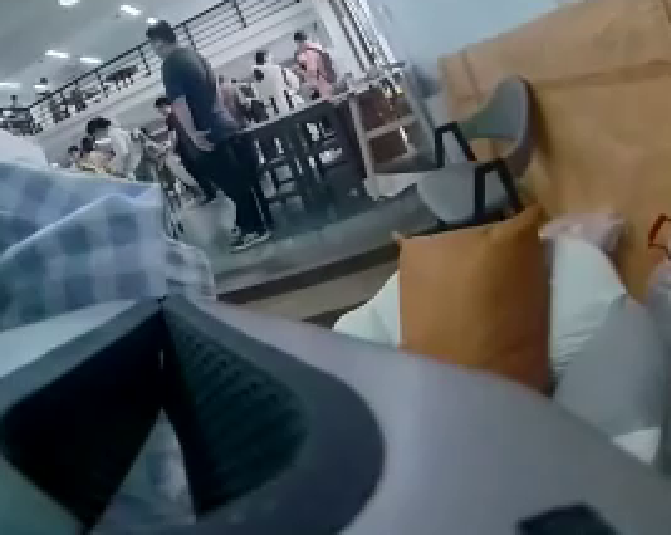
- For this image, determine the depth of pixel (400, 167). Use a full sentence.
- Relative to the camera, pixel (400, 167) sits at a depth of 3.25 m.
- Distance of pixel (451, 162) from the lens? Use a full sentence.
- Pixel (451, 162) lies at roughly 2.01 m from the camera.
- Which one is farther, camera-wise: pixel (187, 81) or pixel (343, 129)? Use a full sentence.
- In terms of distance to the camera, between pixel (187, 81) and pixel (343, 129) the larger belongs to pixel (343, 129).
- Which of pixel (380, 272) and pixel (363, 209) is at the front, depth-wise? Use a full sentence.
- Measured from the camera, the closer of pixel (380, 272) and pixel (363, 209) is pixel (380, 272).
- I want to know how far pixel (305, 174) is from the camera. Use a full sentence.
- In this image, the depth of pixel (305, 174) is roughly 2.86 m.
